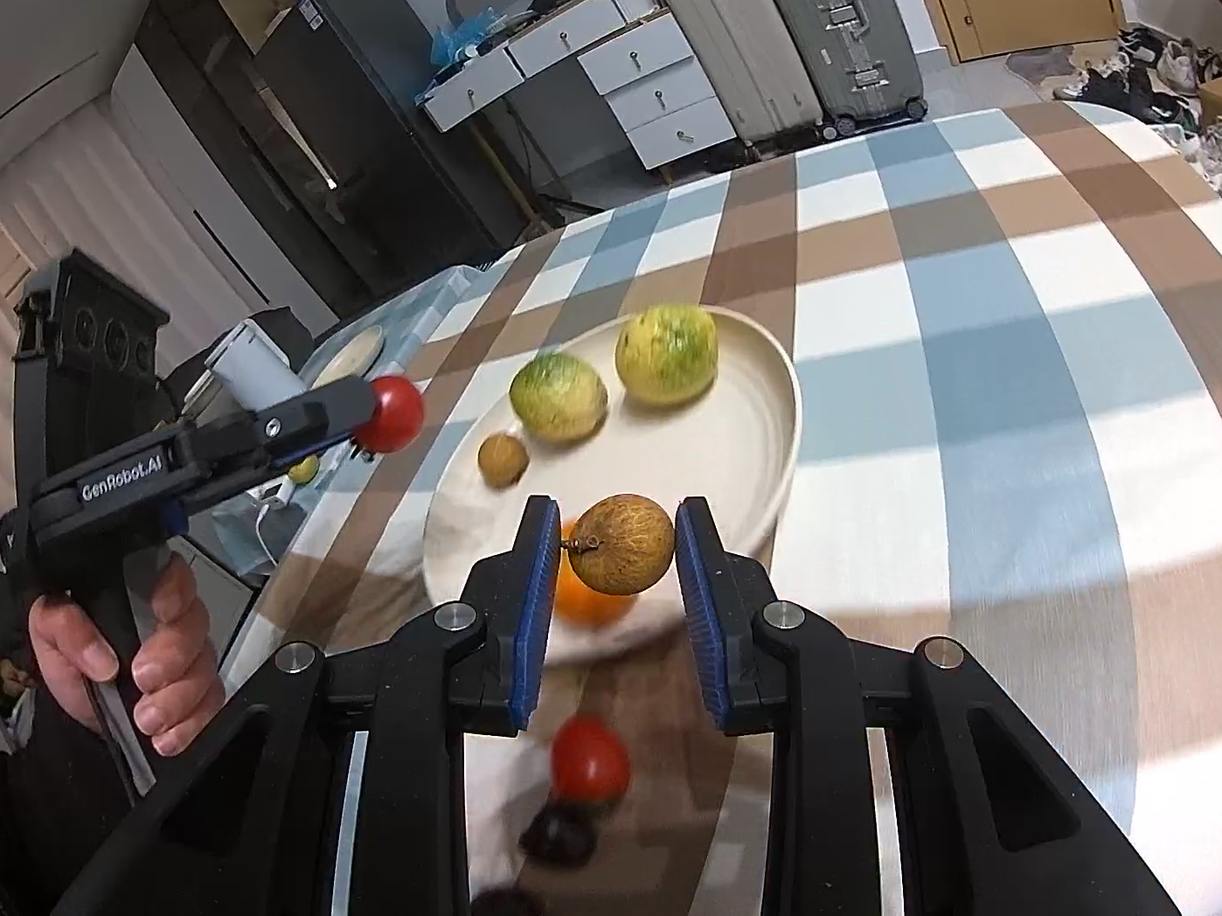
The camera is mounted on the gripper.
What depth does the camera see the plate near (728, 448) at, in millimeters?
Estimated at 233 millimeters.
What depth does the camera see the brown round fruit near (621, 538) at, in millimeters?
Estimated at 120 millimeters.
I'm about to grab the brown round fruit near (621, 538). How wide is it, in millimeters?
26 millimeters or so.
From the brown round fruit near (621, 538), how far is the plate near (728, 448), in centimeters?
I'd say 12.3 centimeters.
